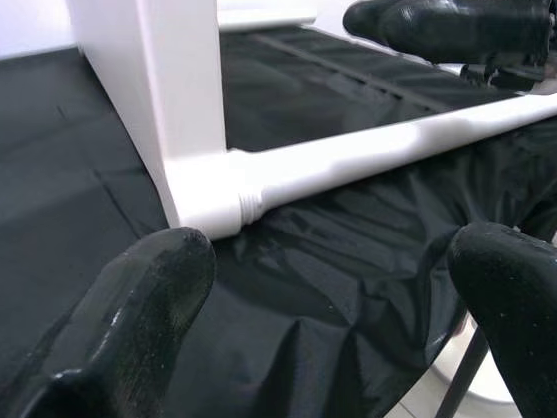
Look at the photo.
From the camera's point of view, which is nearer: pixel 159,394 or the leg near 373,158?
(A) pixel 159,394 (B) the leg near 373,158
(A)
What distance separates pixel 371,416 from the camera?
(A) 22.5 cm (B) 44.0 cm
(A)
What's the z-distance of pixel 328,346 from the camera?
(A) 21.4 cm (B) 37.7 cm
(A)
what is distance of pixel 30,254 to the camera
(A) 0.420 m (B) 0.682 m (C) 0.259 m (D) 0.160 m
(C)
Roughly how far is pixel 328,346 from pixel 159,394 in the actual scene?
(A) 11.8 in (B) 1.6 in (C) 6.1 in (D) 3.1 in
(C)
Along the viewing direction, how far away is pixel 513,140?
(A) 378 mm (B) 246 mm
(A)
